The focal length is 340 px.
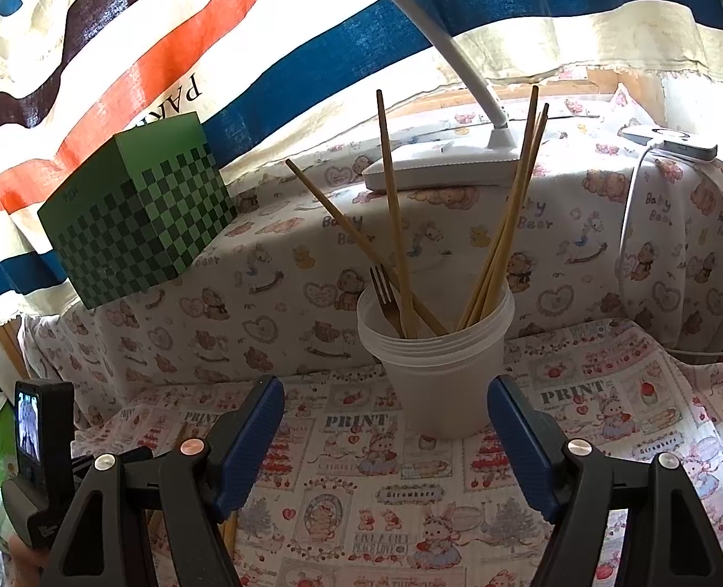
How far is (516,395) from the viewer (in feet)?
0.292

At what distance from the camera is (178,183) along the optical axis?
10.28 inches

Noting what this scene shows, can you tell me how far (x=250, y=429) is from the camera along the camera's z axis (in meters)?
0.084

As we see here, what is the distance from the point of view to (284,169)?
0.330 metres

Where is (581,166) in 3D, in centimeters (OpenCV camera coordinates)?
(16.5, -9.7, 20.0)

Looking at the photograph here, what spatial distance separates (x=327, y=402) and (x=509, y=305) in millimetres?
183

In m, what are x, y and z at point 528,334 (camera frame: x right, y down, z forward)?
(0.150, 0.037, 0.274)

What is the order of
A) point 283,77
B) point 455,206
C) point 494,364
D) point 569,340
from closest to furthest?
point 494,364
point 455,206
point 569,340
point 283,77

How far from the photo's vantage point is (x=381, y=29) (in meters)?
0.234

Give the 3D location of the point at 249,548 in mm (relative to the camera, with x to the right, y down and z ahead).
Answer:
(-83, 178, 176)

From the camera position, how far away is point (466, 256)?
0.238m

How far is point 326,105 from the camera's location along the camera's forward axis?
293 millimetres

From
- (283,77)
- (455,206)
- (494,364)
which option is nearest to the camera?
(494,364)

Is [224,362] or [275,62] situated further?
[224,362]

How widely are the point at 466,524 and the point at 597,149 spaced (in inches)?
12.00

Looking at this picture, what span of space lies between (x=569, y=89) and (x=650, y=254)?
213 millimetres

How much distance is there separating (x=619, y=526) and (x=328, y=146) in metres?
0.395

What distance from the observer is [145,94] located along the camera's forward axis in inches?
11.27

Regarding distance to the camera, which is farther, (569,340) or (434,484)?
(569,340)

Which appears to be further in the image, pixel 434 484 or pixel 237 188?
pixel 237 188

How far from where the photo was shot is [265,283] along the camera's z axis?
10.75 inches

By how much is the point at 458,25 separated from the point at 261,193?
258mm

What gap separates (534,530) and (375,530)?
0.323ft
